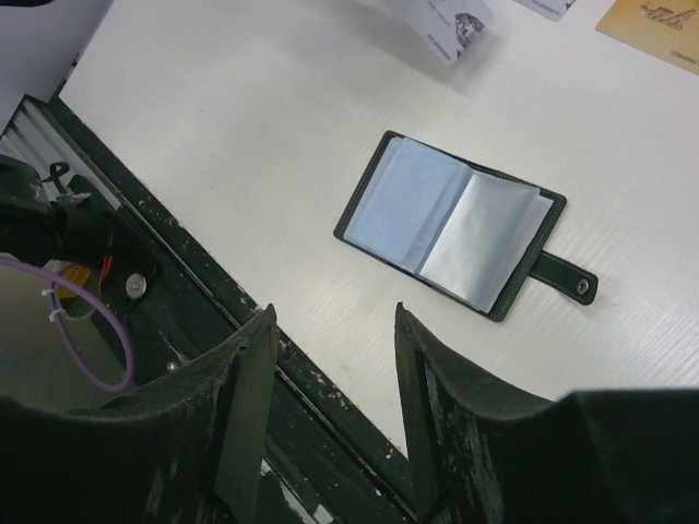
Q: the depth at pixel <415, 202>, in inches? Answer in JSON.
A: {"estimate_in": 13.6}
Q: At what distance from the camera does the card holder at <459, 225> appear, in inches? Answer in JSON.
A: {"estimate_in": 13.0}
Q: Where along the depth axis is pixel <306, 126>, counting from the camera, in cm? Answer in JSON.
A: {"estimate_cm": 41.1}
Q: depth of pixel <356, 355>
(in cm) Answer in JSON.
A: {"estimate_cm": 36.0}
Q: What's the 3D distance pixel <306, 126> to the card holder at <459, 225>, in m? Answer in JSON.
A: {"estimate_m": 0.182}
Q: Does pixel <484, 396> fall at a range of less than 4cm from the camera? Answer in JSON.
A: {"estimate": false}
